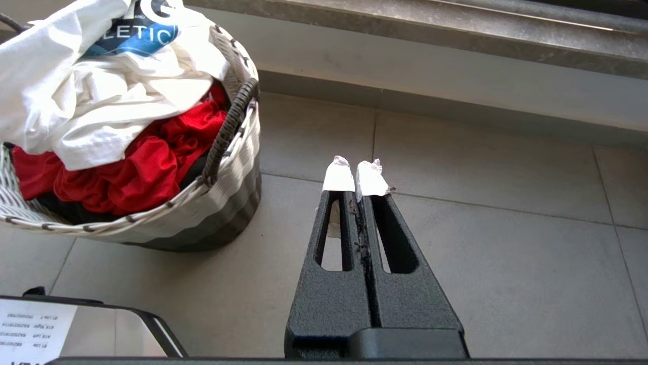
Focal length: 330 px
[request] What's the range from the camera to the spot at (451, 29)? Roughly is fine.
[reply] About 25 inches.
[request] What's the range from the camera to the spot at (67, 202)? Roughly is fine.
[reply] About 16 inches.
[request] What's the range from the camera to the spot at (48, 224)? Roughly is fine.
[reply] About 14 inches.
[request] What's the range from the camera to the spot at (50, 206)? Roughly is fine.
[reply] About 17 inches.
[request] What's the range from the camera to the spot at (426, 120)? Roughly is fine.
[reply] About 33 inches.
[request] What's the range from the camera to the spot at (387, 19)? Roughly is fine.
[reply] About 25 inches.
